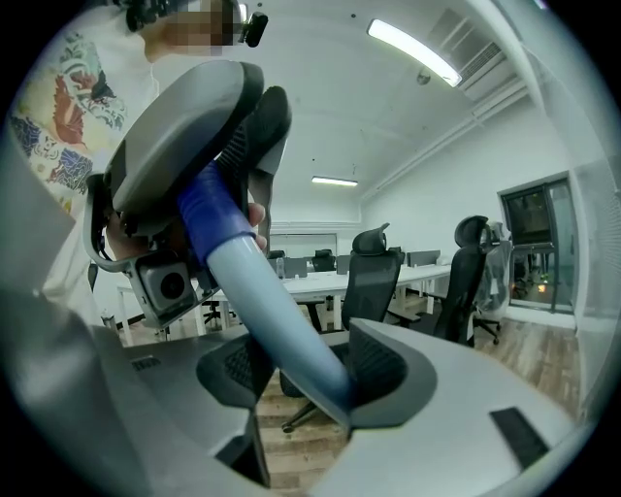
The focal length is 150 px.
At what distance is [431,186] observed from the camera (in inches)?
101.59

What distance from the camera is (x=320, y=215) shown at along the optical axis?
5.19 meters

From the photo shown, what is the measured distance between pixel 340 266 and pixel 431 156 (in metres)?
3.25

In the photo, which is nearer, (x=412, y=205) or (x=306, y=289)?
(x=306, y=289)

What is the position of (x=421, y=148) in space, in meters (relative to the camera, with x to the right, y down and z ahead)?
(2.485, -2.284, 2.473)

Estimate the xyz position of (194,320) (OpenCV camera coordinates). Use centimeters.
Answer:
(-230.2, 141.9, 222.3)

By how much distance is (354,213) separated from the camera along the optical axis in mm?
5374

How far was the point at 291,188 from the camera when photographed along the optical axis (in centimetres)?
496.2

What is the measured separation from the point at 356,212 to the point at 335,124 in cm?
332.1

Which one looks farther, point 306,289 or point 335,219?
point 335,219

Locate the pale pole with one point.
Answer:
[281,319]

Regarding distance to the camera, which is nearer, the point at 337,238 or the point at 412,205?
the point at 412,205

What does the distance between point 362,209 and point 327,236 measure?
174.8cm

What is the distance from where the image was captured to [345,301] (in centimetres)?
111.8

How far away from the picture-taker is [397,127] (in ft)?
7.87

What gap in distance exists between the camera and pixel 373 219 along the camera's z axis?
480.7cm

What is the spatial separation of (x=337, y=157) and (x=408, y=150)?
1942 millimetres

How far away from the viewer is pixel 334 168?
415.7 centimetres
